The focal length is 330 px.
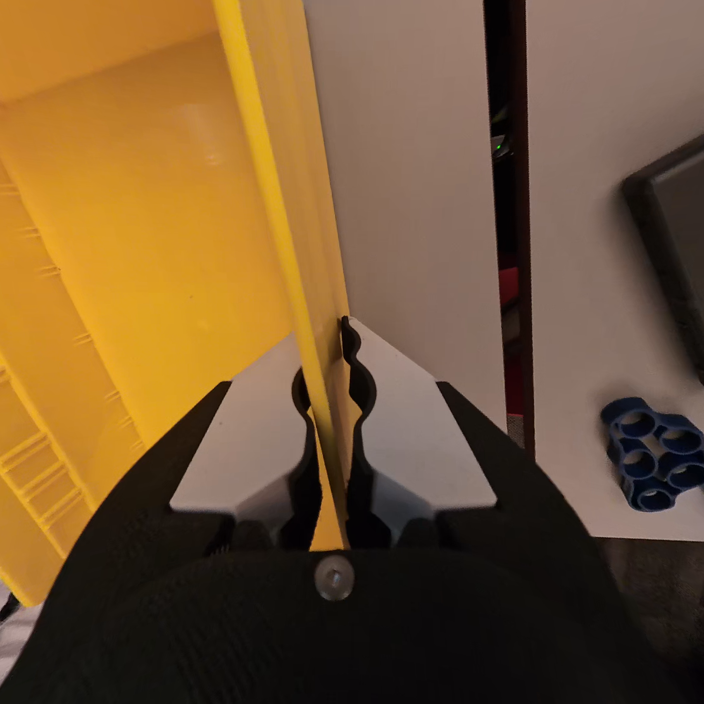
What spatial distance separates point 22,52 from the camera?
132 mm

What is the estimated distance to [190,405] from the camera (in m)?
0.231

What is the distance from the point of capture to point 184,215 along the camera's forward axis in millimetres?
169

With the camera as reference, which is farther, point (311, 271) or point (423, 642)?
point (311, 271)

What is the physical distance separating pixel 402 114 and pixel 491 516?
152 mm

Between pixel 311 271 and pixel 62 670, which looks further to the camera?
pixel 311 271

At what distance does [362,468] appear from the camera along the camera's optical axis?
0.236 feet

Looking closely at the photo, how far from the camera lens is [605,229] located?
0.569 ft

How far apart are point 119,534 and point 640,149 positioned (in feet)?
0.773

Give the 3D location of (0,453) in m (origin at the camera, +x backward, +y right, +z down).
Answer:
(-0.172, -0.190, 0.054)

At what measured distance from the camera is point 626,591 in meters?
1.208

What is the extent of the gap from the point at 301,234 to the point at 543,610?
0.089 meters

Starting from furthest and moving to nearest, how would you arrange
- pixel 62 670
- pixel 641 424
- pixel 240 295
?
pixel 641 424 → pixel 240 295 → pixel 62 670

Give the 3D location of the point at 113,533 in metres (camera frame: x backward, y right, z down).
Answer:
(-0.058, -0.043, 0.032)

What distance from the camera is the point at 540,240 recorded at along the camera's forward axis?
0.181 meters

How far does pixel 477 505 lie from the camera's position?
0.216 ft

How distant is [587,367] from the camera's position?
8.19 inches

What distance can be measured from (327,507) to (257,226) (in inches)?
6.52

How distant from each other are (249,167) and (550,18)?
0.470 feet

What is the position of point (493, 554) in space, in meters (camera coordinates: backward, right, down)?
(-0.058, 0.024, 0.034)

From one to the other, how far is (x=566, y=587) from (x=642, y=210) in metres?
0.177

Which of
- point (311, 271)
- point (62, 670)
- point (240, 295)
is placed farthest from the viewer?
point (240, 295)
